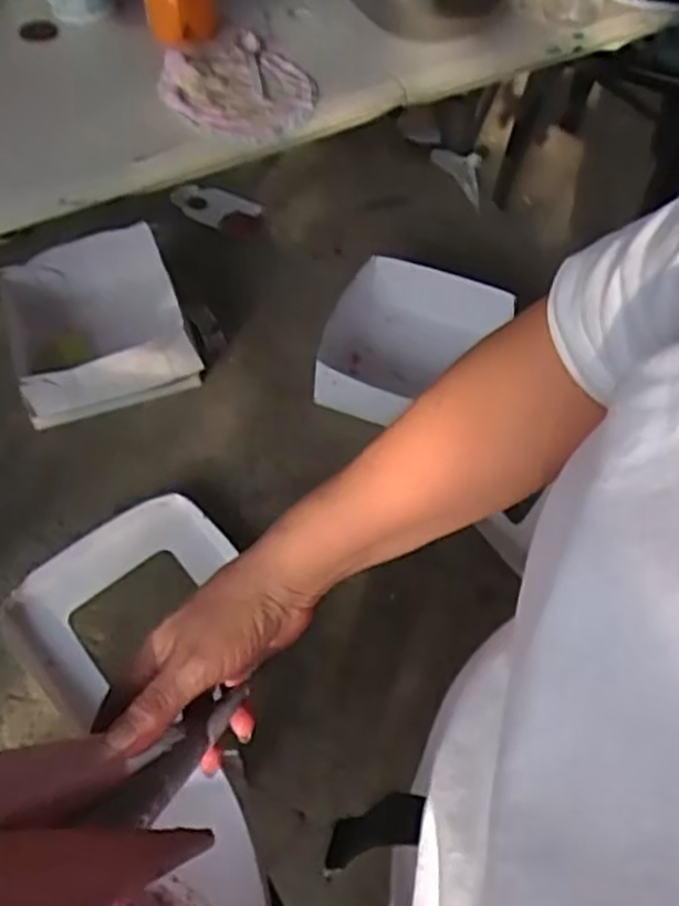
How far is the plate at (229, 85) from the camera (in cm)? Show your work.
Opposite edges: (158, 87), (318, 87)
True size ≈ 17.1 cm
Size in pixels = 318 - 158 = 160 px
Focal length ≈ 790 px
Distance = focal length · true size / size in pixels = 790 · 17.1 / 160 = 84.4 cm
